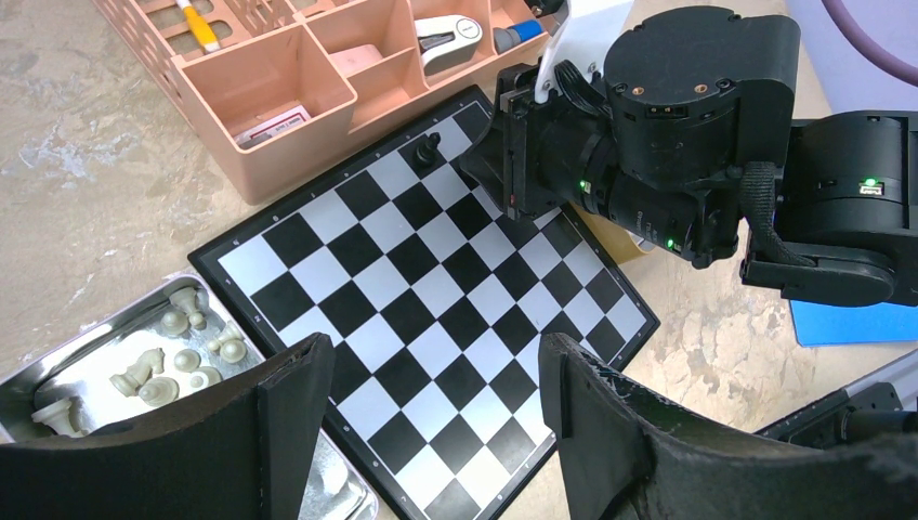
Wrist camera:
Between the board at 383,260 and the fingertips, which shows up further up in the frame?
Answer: The board at 383,260
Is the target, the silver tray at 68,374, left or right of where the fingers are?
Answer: Left
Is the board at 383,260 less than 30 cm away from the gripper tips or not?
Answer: Yes
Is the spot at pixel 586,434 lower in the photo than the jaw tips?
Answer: Yes
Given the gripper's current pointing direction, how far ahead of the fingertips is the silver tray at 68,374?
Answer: Approx. 5.6 cm
